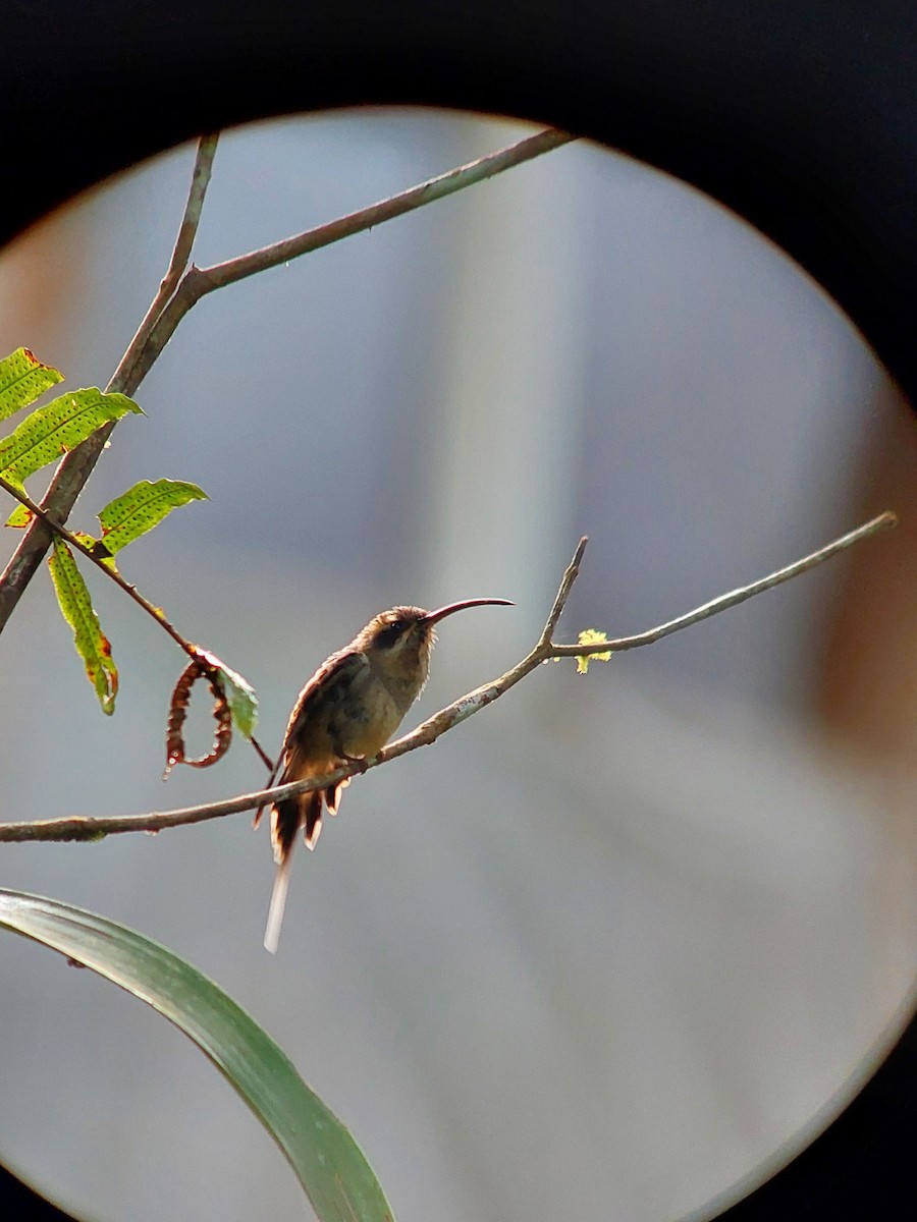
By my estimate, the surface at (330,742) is 0.425 meters from the camera.
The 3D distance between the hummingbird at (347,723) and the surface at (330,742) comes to 0.010 meters.
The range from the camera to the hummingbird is 0.419 meters.
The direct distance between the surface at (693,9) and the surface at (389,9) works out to 0.063 meters.
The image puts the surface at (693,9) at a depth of 0.273 meters.
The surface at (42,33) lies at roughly 0.278 meters from the camera.
